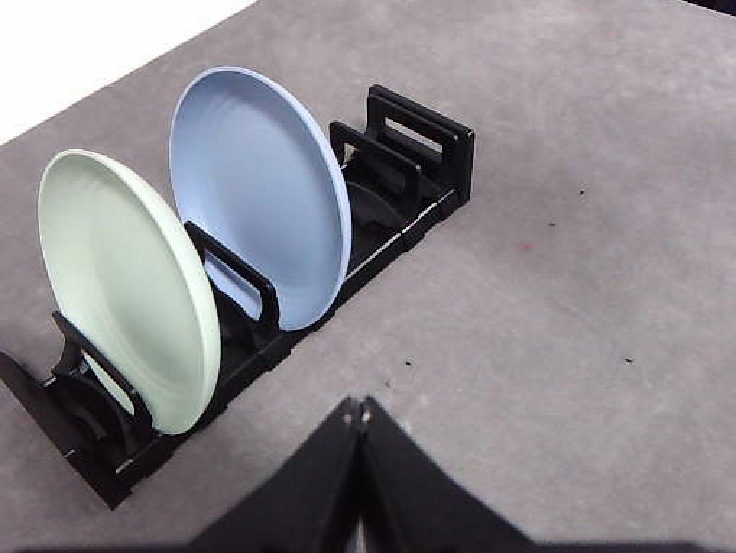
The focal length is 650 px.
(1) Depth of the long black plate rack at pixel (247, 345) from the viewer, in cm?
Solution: It's roughly 50.4 centimeters from the lens.
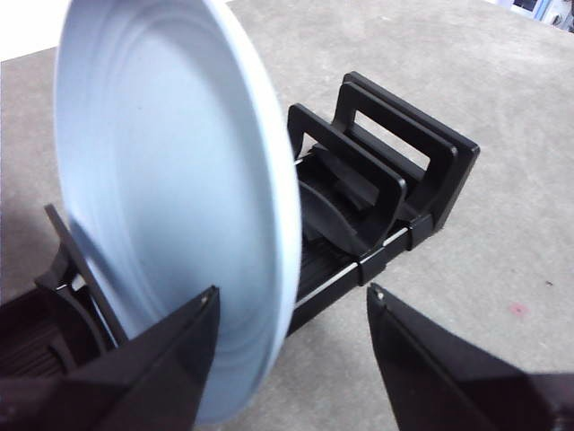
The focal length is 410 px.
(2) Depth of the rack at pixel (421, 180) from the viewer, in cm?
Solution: It's roughly 28.2 centimeters from the lens.
